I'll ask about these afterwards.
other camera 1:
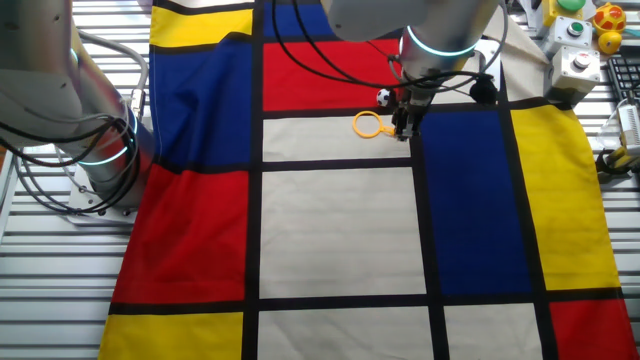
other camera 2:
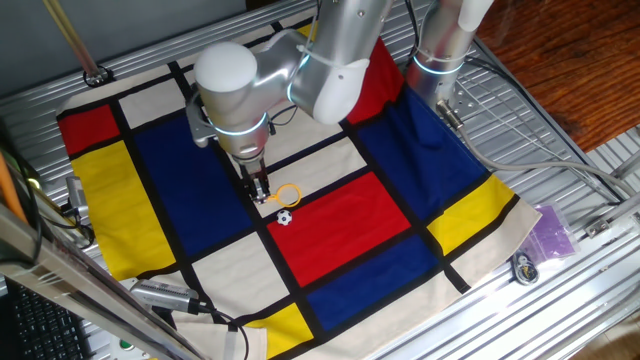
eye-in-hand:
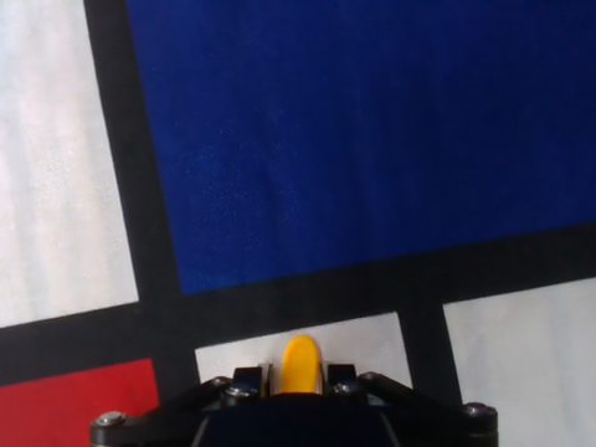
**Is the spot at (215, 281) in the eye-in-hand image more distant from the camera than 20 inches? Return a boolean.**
false

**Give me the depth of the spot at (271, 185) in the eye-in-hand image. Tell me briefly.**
Looks like 10.6 inches.

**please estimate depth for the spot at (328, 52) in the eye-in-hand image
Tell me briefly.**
10.6 inches.

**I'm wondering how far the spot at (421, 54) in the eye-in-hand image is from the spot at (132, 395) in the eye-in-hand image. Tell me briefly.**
Around 8.4 inches.

